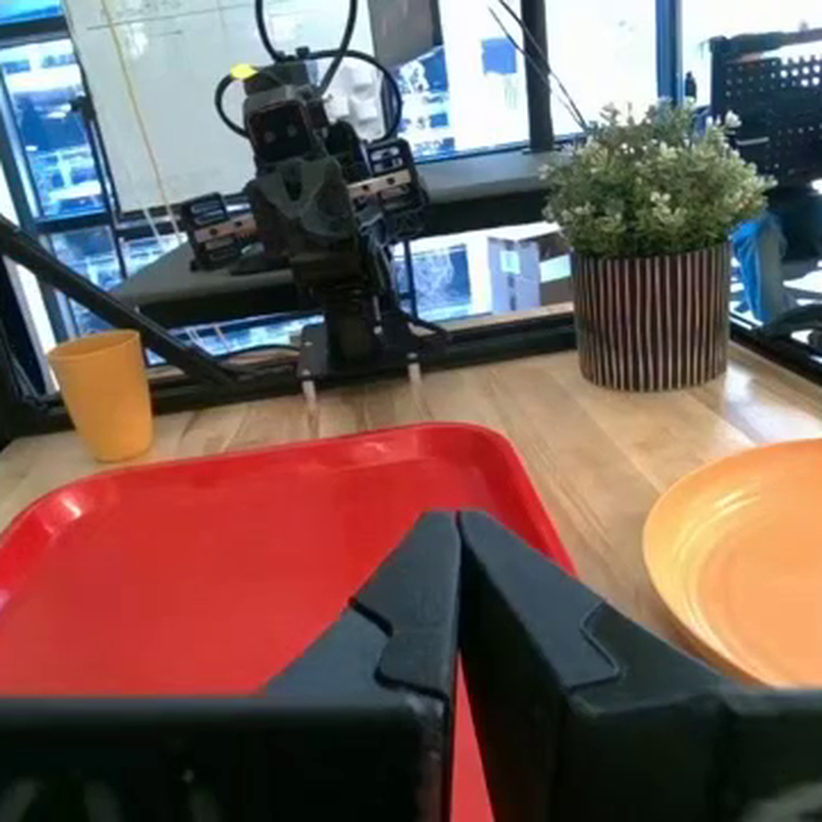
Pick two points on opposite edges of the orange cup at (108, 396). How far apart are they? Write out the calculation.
True size ≈ 6.8 cm
Opposite edges: (67, 405), (148, 389)
Size in the image = √((148 − 67)² + (405 − 389)²) = 83 px
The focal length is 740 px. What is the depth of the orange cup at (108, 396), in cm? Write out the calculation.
Depth = focal length × true size ÷ size in the image = 740 × 6.8 ÷ 83 = 60.6 cm
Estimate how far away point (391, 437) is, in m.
0.565
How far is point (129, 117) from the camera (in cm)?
303.3
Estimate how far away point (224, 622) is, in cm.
40.4
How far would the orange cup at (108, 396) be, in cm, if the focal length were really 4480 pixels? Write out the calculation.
Depth = focal length × true size ÷ size in the image = 4480 × 6.8 ÷ 83 = 367.0 cm
